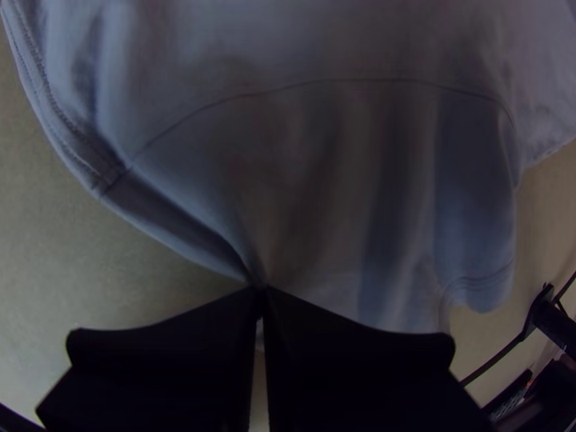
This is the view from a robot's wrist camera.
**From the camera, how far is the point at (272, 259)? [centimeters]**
10.9 cm

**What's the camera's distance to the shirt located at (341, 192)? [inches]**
4.2 in

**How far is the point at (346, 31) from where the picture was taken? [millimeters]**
89 mm

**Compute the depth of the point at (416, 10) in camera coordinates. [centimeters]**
8.8 cm

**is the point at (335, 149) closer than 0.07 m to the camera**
nope

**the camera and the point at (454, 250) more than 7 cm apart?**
yep

